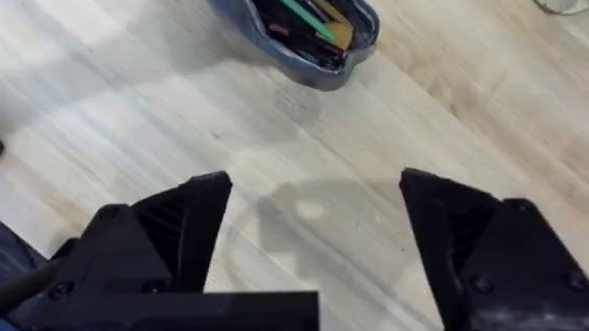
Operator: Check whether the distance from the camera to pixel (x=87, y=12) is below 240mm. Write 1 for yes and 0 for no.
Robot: 0
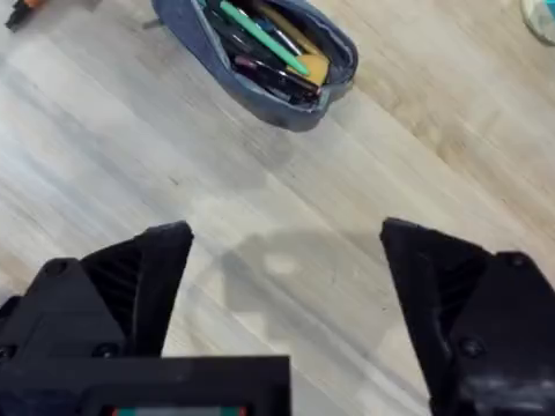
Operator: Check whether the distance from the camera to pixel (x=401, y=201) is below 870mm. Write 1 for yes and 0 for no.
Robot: 1
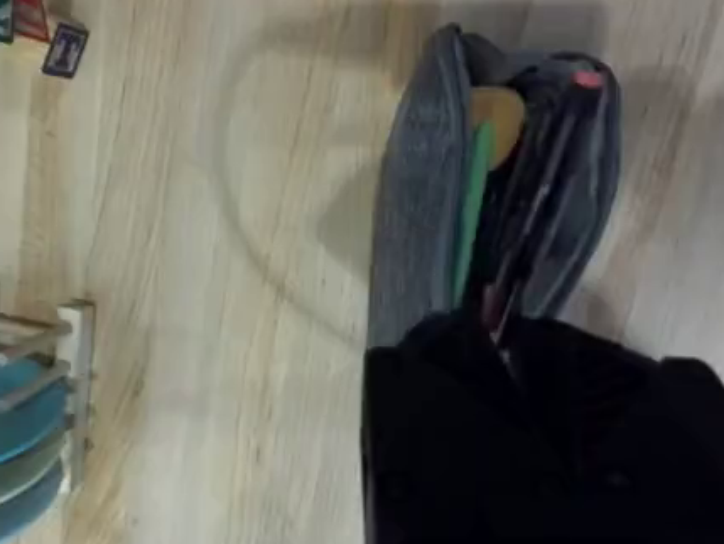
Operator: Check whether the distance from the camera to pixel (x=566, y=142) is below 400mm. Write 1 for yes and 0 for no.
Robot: 1
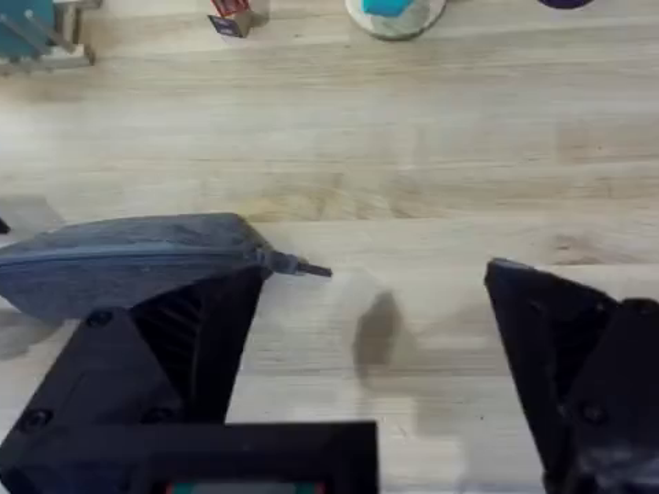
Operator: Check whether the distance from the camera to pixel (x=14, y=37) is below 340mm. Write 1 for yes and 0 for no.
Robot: 0
